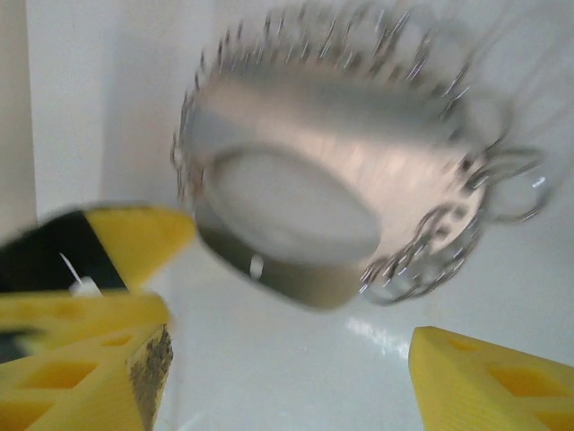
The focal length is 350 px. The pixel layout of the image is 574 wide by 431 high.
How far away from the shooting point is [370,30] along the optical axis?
0.149 metres

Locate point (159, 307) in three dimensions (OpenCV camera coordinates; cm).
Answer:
(-4.2, 3.1, 11.8)

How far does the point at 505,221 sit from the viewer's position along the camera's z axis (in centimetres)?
12.3

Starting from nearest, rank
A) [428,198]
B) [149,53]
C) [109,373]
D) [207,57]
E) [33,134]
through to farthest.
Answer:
1. [109,373]
2. [428,198]
3. [207,57]
4. [149,53]
5. [33,134]

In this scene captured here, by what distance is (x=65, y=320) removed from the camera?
100 millimetres

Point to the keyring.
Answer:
(331, 206)

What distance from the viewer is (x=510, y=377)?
7.1 centimetres

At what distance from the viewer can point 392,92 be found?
145mm

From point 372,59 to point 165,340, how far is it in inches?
5.28

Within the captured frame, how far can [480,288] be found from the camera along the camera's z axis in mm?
130

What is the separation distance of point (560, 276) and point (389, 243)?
6.0 cm

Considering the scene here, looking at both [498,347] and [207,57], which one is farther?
[207,57]

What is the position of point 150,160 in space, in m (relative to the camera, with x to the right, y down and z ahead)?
(-0.110, -0.045, 0.287)

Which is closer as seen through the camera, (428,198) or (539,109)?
(539,109)

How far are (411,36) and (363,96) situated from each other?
2.9 centimetres

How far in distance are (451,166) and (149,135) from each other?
23.5cm

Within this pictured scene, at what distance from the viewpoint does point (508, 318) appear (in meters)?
0.125

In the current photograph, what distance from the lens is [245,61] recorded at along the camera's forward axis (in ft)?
0.660
